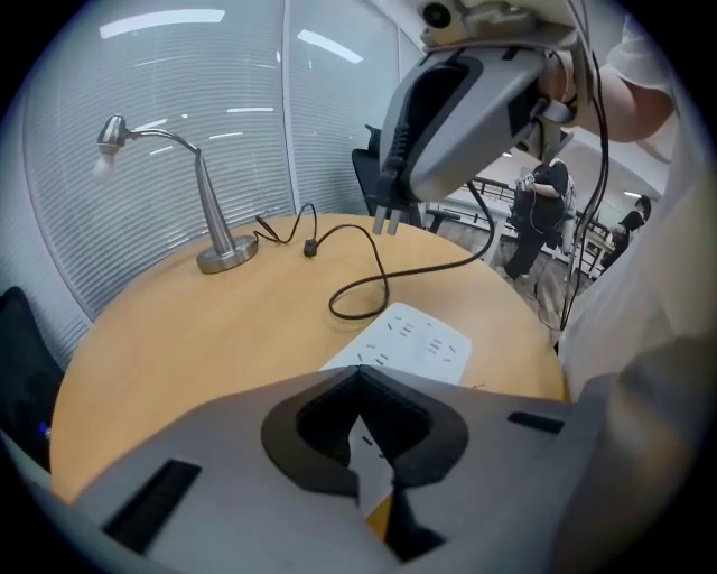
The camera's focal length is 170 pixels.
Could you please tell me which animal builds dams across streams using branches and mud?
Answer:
Beavers build dams across streams using branches and mud.
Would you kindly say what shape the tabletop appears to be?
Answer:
Round
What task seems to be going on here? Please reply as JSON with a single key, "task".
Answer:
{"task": "plugging a power cord into a power strip"}
Compare the depth of the power strip near (409, 343) and the surface at (468, 161). Which is farther?
Answer:
the power strip near (409, 343)
Please verify whether the lens is less than 10 cm from the surface at (406, 168). Write 1 for yes and 0 for no.
Answer:
1
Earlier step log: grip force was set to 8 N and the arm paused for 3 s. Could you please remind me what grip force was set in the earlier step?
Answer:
8 N
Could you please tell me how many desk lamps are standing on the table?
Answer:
There is one desk lamp on the table.
Please compare the surface at (231, 292) and the surface at (318, 325) and say which is nearer to the camera.
Answer:
the surface at (318, 325)
